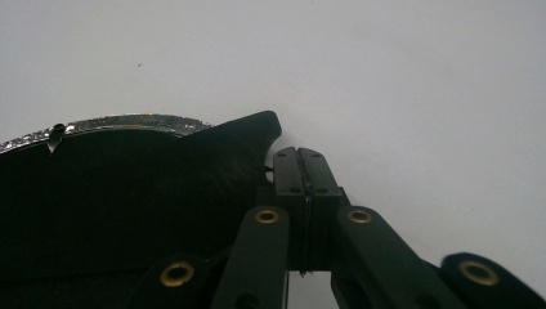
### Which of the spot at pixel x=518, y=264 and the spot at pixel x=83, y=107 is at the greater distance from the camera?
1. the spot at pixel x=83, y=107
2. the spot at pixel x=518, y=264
1. the spot at pixel x=83, y=107

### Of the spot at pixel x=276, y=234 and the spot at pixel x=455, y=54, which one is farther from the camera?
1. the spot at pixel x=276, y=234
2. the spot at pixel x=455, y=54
2. the spot at pixel x=455, y=54

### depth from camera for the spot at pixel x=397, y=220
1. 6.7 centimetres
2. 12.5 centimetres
2. 12.5 centimetres

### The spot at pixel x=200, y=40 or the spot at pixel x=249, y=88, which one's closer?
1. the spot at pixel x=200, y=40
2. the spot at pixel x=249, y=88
2. the spot at pixel x=249, y=88

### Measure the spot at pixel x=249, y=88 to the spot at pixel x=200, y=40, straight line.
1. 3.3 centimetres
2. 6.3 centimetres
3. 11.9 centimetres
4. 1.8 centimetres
2. 6.3 centimetres

